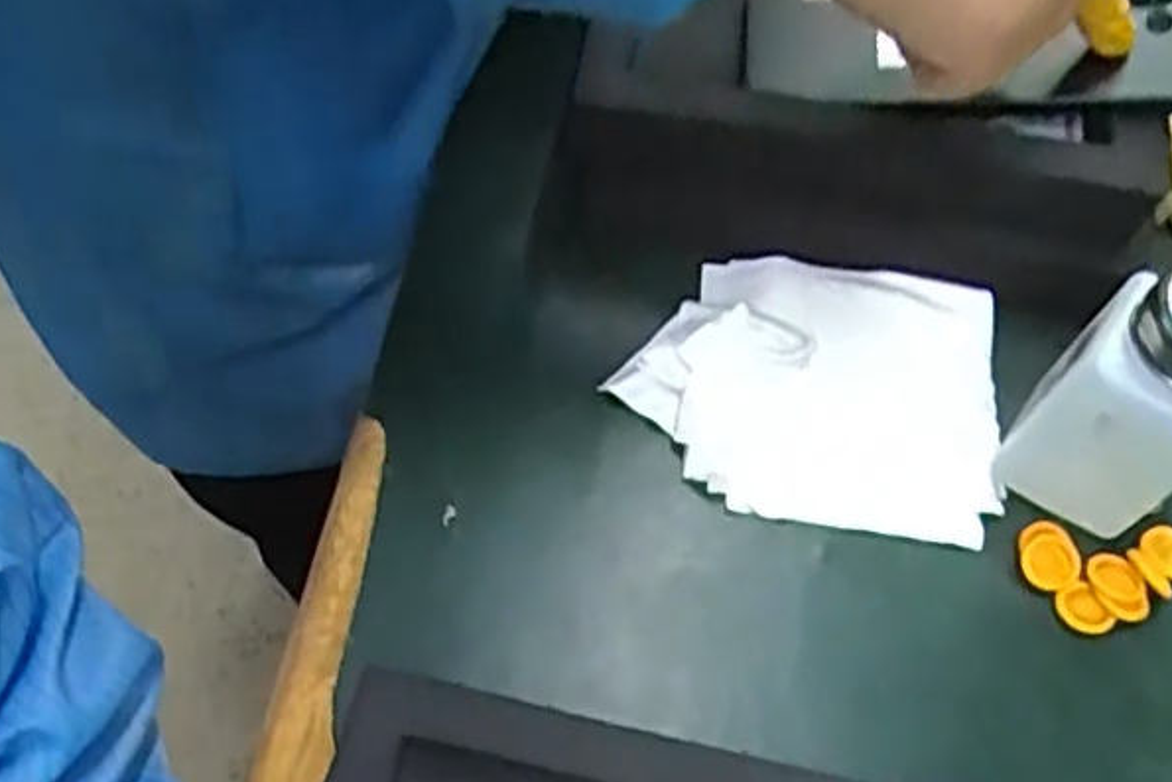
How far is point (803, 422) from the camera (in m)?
0.42
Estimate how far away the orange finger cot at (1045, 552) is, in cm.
41.8
